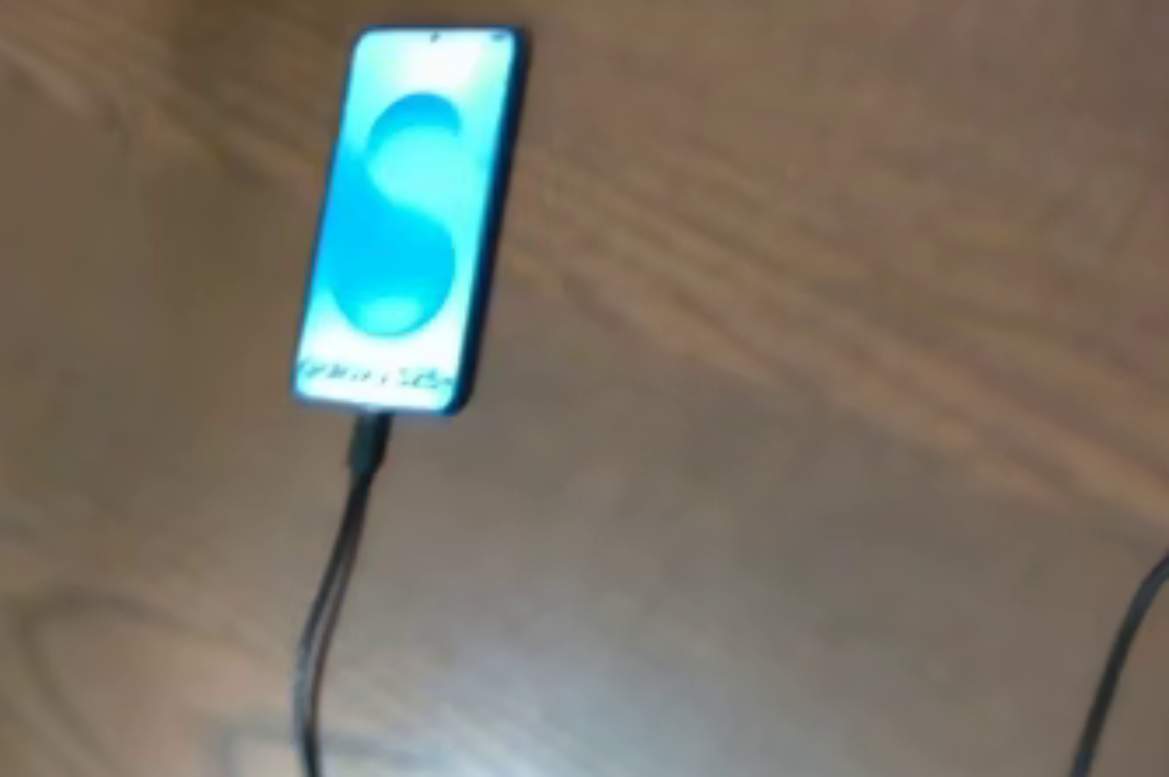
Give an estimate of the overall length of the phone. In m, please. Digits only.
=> 0.156
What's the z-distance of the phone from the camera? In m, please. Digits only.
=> 0.455
